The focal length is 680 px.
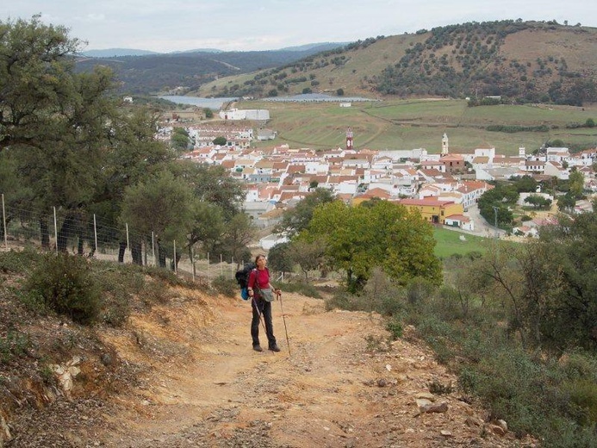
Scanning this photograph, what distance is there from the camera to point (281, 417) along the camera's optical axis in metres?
6.54

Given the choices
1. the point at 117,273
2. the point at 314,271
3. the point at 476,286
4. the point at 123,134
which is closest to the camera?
the point at 117,273

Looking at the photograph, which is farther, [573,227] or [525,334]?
[573,227]

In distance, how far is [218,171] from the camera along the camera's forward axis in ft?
118

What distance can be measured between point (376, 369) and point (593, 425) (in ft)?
8.33

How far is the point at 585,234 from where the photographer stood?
17.8 m

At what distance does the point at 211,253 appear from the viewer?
2945 centimetres

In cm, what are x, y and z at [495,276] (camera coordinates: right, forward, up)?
(466, 1606, -125)

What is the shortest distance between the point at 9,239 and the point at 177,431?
1083 centimetres

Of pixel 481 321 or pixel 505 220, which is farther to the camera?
pixel 505 220

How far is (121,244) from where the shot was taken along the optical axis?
18078 millimetres

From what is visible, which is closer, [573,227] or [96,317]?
[96,317]

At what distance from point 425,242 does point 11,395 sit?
2248 centimetres

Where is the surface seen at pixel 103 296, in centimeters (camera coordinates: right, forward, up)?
(-268, 936, -100)

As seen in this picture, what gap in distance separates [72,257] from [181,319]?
2.55 meters

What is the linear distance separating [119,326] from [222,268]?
17667 millimetres

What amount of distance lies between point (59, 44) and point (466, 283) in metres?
12.1

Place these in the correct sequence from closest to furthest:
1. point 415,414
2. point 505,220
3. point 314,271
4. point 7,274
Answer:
point 415,414
point 7,274
point 314,271
point 505,220

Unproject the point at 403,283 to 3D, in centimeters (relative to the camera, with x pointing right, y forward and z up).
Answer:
(389, 2514, -221)

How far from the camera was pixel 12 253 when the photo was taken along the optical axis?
10.4 m

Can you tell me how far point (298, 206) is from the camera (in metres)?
42.3

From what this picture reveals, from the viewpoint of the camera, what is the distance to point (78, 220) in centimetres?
1912

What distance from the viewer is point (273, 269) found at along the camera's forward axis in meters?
35.4
